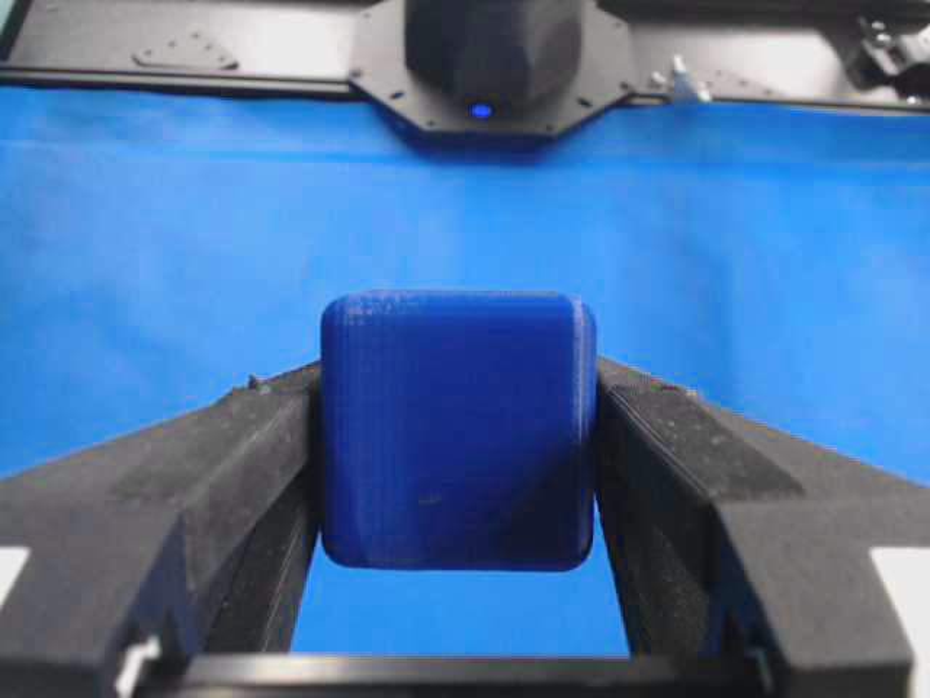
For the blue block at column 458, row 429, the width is 4 centimeters.
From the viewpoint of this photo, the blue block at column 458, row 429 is 14 centimeters away.
